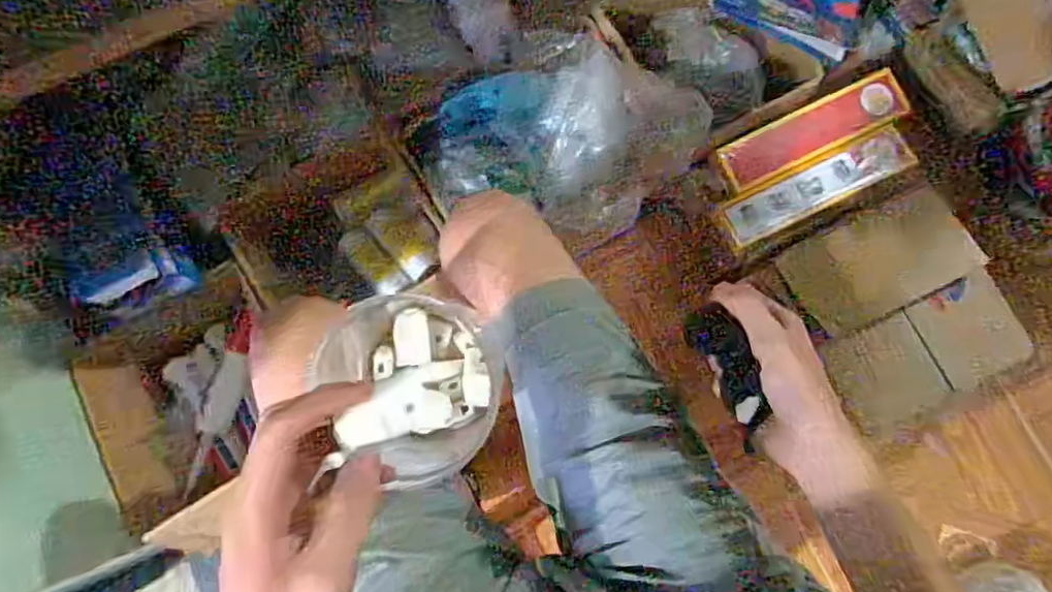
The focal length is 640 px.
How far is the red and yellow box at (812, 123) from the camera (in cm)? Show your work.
Opposite edges: (721, 178), (902, 88)
Real span ≈ 29.9 cm
Apparent span = sqrt((902 - 721)^2 + (178 - 88)^2) = 202 px
Depth = focal length * real span / apparent span = 640 * 29.9 / 202 = 94.7 cm
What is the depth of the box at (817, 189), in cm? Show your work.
Opposite edges: (725, 237), (910, 146)
Real span ≈ 30.0 cm
Apparent span = sqrt((910 - 725)^2 + (237 - 146)^2) = 206 px
Depth = focal length * real span / apparent span = 640 * 30.0 / 206 = 93.2 cm
